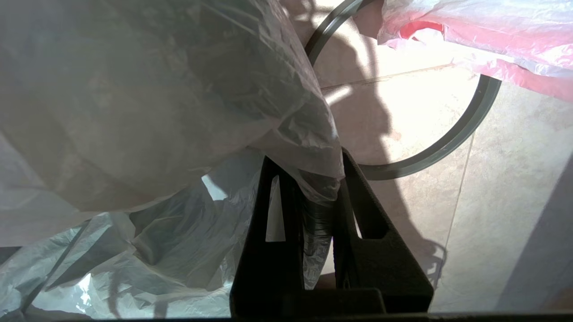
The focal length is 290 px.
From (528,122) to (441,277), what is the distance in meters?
0.369

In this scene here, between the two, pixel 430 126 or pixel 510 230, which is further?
pixel 510 230

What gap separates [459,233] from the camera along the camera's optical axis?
1.742 feet

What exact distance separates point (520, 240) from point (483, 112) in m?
0.350

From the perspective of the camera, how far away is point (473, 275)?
62.1cm

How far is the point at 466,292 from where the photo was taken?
2.165 ft

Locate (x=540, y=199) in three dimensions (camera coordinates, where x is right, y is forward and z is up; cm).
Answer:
(44.5, 50.4, -6.8)

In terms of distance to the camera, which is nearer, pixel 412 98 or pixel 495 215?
pixel 412 98

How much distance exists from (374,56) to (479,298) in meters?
0.681

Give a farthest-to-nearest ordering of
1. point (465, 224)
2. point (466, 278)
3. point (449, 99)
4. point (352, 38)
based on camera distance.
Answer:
1. point (466, 278)
2. point (465, 224)
3. point (449, 99)
4. point (352, 38)

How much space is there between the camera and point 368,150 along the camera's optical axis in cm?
39.7

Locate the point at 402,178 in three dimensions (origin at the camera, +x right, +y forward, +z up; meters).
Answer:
(0.173, 0.434, -0.026)

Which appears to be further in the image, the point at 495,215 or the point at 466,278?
the point at 466,278

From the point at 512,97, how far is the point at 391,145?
0.167 m

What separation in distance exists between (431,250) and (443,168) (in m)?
0.202

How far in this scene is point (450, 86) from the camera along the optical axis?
0.355m

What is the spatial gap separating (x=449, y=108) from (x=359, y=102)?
0.409ft

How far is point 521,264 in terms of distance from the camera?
616 millimetres

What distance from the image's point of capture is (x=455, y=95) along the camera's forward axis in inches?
14.29

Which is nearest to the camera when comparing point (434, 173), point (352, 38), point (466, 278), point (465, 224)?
point (352, 38)

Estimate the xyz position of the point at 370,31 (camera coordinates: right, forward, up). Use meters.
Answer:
(0.088, 0.306, 0.137)

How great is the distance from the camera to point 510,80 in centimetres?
32.4

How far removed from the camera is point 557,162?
45.8 cm
